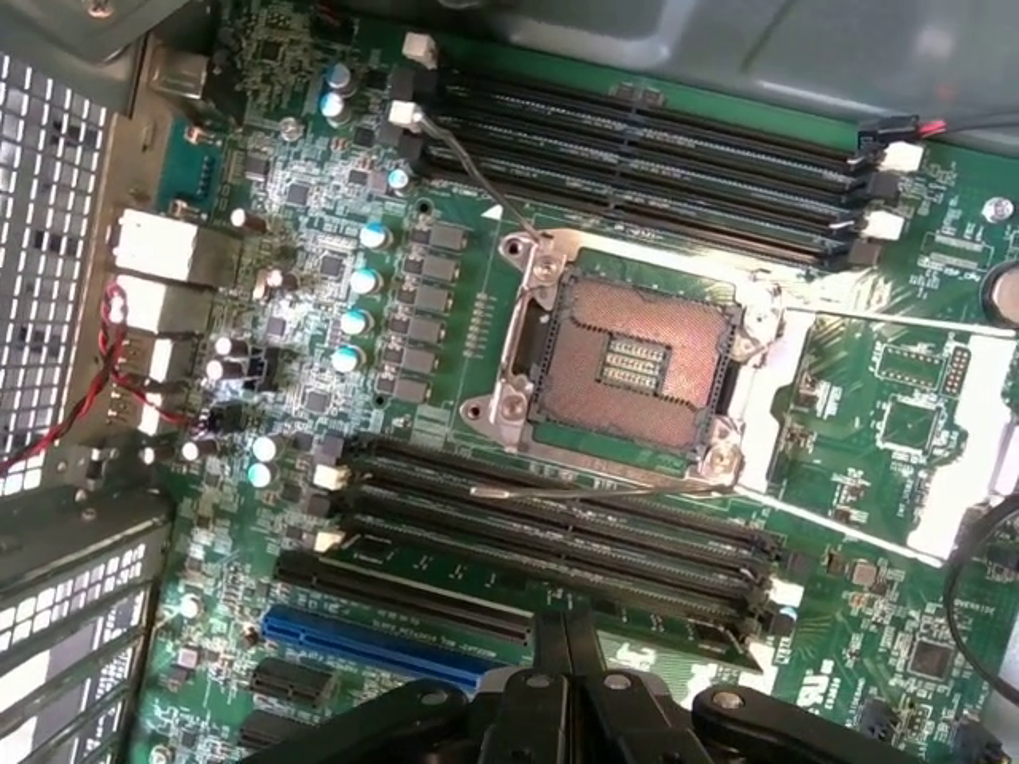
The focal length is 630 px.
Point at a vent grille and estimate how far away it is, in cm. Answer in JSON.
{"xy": [51, 128], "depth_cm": 15.9}
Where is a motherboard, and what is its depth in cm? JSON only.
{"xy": [755, 314], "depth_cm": 20.2}
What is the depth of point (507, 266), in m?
0.209
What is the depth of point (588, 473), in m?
0.212
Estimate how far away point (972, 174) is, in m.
0.197
